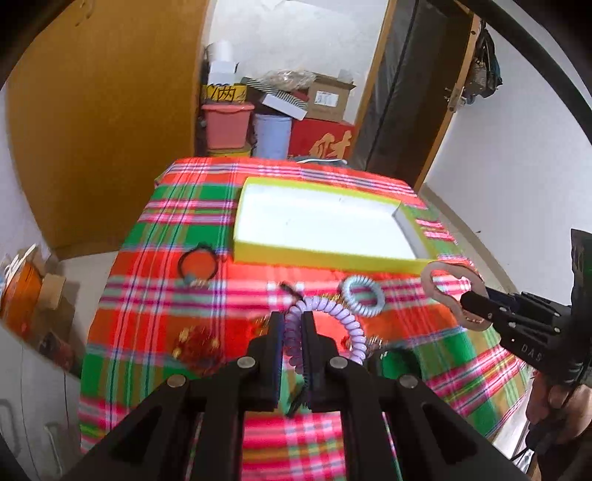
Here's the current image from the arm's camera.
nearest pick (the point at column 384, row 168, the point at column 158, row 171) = The point at column 158, row 171
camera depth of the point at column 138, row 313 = 184 millimetres
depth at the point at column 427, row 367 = 199 millimetres
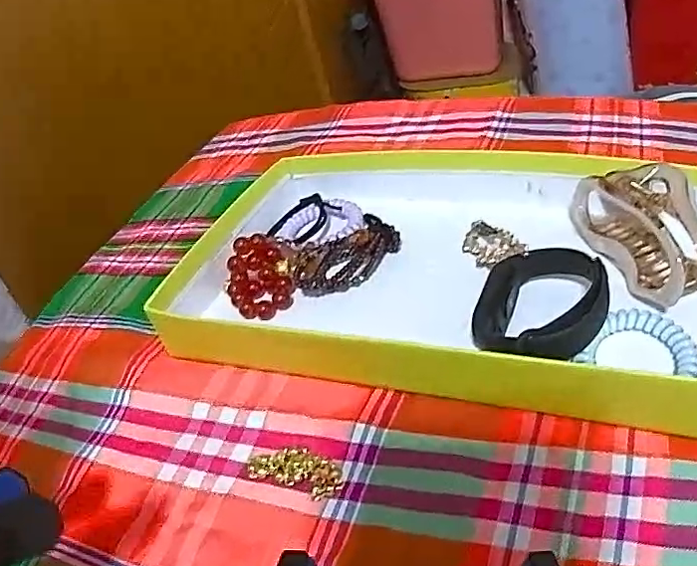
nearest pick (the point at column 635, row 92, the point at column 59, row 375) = The point at column 59, row 375
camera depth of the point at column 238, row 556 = 210 millimetres
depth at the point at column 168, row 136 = 896 millimetres
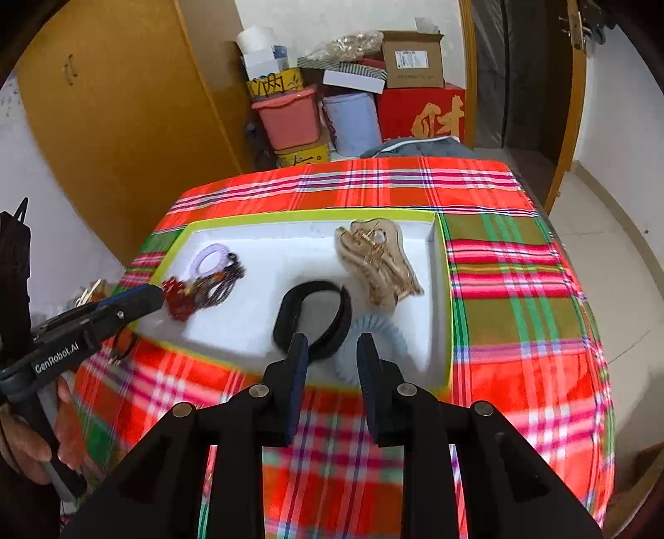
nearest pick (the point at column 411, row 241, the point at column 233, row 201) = The point at column 411, row 241
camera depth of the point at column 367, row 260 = 171 millimetres
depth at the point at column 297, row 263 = 241 millimetres
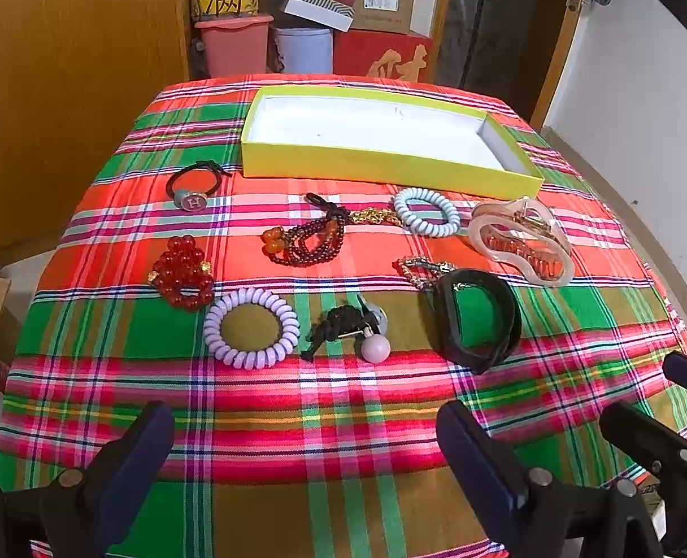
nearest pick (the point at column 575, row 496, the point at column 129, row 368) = The point at column 575, row 496
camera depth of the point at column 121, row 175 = 268 millimetres
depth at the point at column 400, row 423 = 162 millimetres
